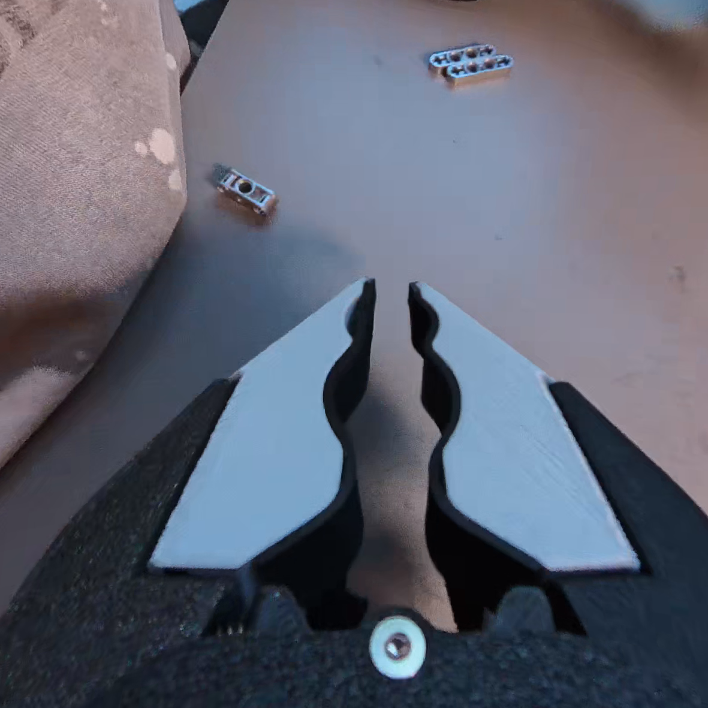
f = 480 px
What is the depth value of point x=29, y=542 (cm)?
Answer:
15.5 cm
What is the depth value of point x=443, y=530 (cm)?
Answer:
7.2 cm
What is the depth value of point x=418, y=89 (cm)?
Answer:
20.5 cm
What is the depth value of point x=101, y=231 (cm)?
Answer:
14.7 cm
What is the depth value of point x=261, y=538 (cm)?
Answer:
6.9 cm
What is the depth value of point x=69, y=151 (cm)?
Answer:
13.6 cm
